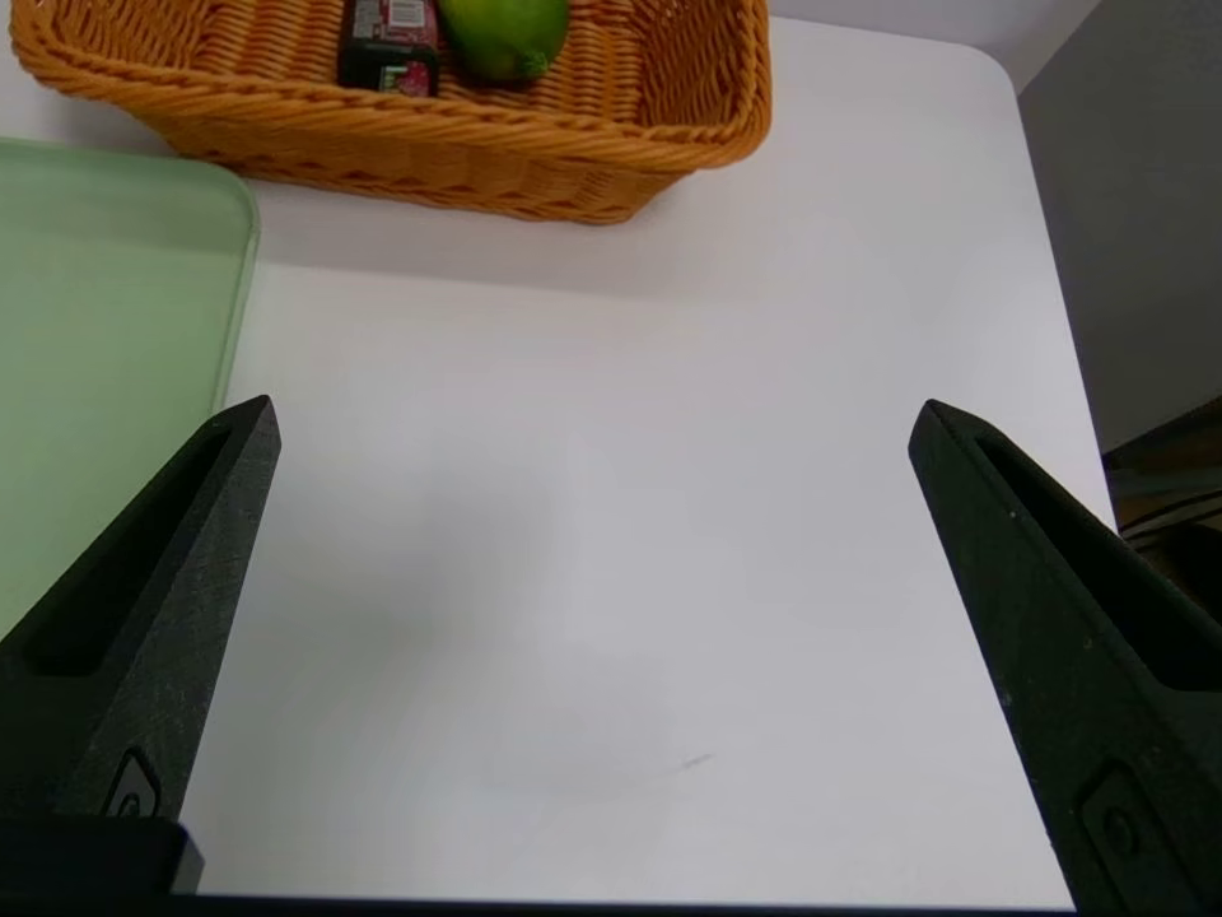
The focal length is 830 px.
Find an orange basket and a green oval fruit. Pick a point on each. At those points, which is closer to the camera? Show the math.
Orange basket: at (294, 125), depth ≈ 31.1 cm
Green oval fruit: at (509, 61), depth ≈ 38.5 cm
Compare the depths: 31.1 < 38.5
Closer: orange basket
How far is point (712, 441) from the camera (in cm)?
37.1
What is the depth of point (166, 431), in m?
0.341
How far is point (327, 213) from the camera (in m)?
0.395
